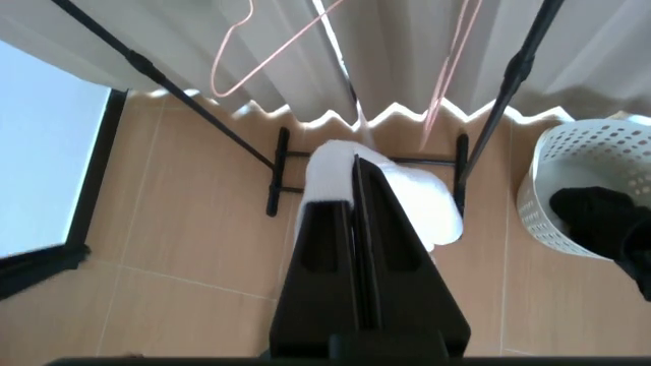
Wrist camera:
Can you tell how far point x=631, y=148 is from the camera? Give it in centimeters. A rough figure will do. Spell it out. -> ninety-five centimetres
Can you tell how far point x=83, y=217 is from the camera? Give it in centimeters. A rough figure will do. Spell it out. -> one hundred sixty-four centimetres
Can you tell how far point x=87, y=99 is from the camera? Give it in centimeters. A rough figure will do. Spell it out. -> one hundred sixty-three centimetres
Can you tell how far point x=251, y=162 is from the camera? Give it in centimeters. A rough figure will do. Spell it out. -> one hundred fifty-two centimetres
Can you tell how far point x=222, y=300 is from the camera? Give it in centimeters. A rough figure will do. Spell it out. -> one hundred thirty-nine centimetres
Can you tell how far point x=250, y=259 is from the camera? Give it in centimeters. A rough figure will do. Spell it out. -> one hundred forty centimetres
